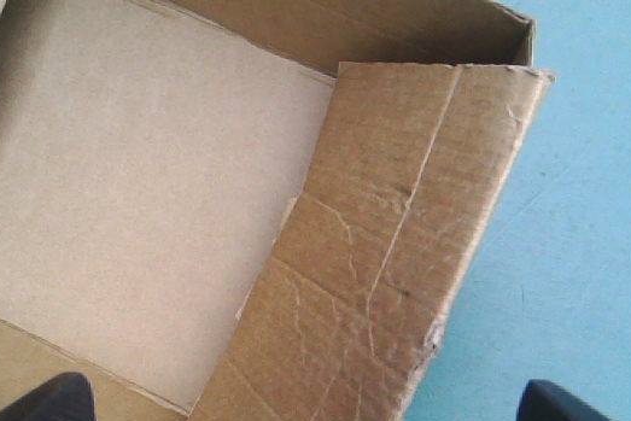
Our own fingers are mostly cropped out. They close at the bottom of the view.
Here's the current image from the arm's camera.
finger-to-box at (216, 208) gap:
179 mm.
